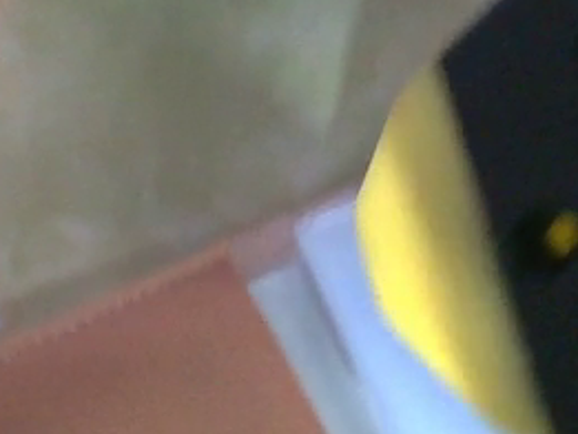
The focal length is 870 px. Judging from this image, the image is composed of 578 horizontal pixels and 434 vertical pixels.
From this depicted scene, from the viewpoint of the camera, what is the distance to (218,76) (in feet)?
0.586

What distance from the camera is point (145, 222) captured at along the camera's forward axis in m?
0.167

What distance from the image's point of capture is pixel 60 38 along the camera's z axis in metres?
0.174

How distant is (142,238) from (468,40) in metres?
0.101

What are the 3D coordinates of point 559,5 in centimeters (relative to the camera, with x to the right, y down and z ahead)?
(2.1, -1.7, 7.0)

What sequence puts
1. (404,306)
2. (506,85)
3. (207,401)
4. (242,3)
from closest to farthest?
(506,85)
(404,306)
(207,401)
(242,3)

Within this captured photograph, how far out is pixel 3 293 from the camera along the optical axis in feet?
0.516

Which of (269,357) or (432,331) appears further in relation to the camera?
(269,357)

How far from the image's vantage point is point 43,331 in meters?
0.155

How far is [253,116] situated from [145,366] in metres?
0.056

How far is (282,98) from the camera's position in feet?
0.591

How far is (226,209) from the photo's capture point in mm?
171

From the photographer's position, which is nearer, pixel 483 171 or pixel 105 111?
pixel 483 171

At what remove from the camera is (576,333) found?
2.93 inches

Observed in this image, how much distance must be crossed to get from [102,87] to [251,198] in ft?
0.122

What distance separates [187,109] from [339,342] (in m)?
0.055

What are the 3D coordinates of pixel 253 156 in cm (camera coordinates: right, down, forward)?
(-0.7, -1.2, 17.5)

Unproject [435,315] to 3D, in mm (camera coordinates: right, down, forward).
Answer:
(14, 9, 85)

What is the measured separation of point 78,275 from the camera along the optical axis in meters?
0.161

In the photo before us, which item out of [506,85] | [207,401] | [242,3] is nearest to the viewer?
[506,85]

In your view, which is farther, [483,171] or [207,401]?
[207,401]

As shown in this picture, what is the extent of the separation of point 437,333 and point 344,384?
77 mm
